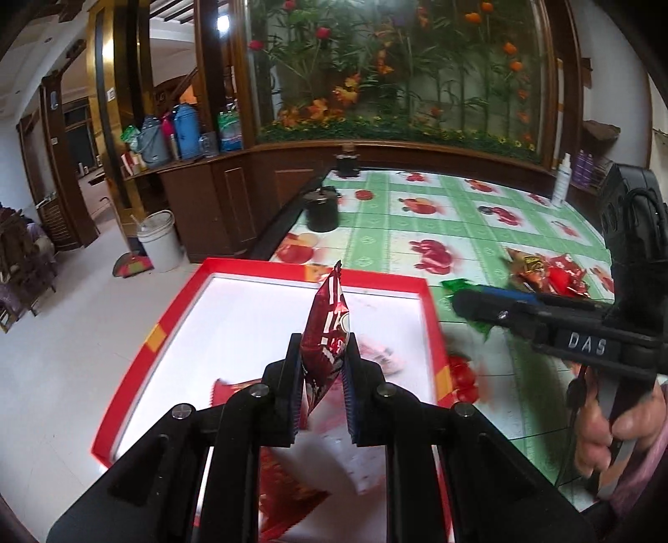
Tell me: the red-rimmed white box at (x=159, y=334) or the dark red snack packet at (x=327, y=334), which is nearer the camera? the dark red snack packet
depth from camera for the black pot at (x=322, y=209)
Answer in cm. approximately 39.8 centimetres
Relative to the camera, is the surface at (x=410, y=313) nearer than the surface at (x=519, y=319)? Return a boolean. false
What's the depth of the surface at (x=129, y=187) in this frame (cm)? approximately 149.2 centimetres
How far does the green fruit-patterned tablecloth at (x=418, y=226) lie from the point of view of this shot (cm)? approximately 42.2 centimetres
Hey, which is nearer the camera, the surface at (x=412, y=308) or the surface at (x=330, y=374)? the surface at (x=330, y=374)
Tell me how far into the scene the surface at (x=519, y=420) sits, measured from the camera. Answer in cm. approximately 14.9 centimetres
Let me know the depth of the surface at (x=176, y=222). Answer in cm. approximately 154.9 centimetres
